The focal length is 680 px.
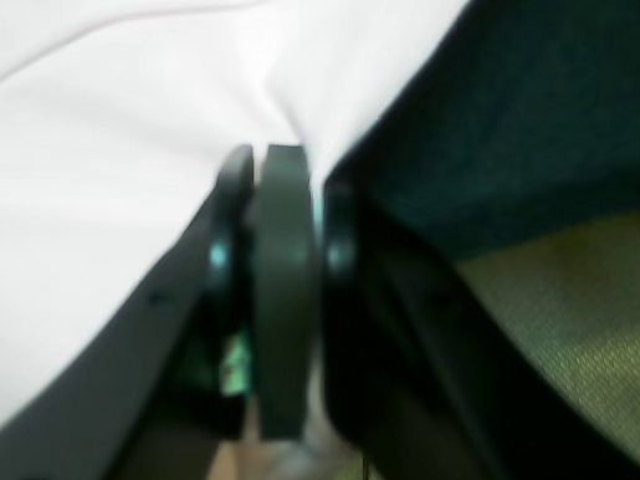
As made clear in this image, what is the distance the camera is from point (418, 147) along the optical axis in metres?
0.12

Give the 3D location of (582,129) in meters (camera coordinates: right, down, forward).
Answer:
(0.045, -0.019, 0.120)

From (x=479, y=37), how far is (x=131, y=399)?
8.6 centimetres

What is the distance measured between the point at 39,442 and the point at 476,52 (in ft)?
0.31

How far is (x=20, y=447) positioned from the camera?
0.199ft

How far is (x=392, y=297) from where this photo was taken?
0.08m

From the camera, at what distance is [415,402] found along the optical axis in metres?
0.08

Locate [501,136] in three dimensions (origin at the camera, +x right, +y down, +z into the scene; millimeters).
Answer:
(32, -18, 122)

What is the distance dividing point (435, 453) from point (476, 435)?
0.41 inches

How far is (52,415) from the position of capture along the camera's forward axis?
0.07 metres

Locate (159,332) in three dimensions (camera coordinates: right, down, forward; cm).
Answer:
(-1.8, 1.0, 7.7)

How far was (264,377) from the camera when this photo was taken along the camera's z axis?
0.311ft

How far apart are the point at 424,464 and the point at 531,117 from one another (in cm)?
7.0

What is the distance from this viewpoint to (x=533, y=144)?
12.2cm

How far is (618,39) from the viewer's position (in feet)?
0.39

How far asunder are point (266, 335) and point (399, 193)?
45mm

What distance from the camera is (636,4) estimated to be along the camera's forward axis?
0.382 feet
